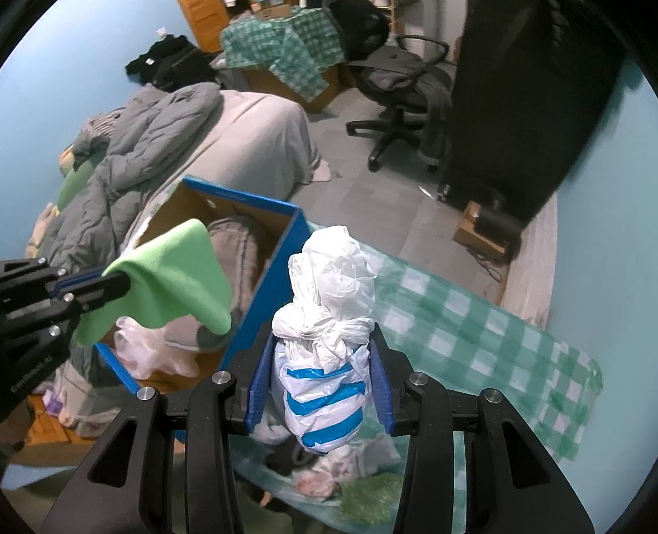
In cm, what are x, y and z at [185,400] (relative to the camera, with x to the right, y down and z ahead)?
(-4.7, 4.4, 6.7)

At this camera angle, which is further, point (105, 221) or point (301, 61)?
point (301, 61)

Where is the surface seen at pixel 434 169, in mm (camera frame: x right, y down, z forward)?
(574, -522, 1242)

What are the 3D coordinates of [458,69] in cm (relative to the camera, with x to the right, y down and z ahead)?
(48.7, -72.8, 65.2)

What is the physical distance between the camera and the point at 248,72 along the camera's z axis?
55.48 inches

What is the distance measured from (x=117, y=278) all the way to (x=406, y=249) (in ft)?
3.633

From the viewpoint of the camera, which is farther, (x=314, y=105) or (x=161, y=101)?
(x=314, y=105)

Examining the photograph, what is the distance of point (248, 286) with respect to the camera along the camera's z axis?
0.312m

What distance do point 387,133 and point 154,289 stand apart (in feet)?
4.639

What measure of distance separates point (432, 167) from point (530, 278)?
0.785 meters

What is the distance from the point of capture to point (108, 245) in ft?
2.358

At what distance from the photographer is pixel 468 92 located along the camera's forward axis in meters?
0.600

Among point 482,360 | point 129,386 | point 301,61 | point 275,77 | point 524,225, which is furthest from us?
point 275,77

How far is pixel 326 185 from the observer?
1.322m

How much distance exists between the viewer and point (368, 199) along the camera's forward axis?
1250mm

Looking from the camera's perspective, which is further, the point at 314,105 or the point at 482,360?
the point at 314,105

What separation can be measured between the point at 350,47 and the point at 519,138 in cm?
78.1

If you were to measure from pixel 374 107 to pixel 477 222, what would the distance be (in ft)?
3.791

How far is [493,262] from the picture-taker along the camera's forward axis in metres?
1.027

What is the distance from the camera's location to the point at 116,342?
269 millimetres

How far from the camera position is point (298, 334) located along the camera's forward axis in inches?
3.57

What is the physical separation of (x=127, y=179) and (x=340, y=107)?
1464 mm

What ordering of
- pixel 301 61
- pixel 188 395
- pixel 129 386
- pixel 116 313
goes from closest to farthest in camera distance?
pixel 188 395, pixel 116 313, pixel 129 386, pixel 301 61
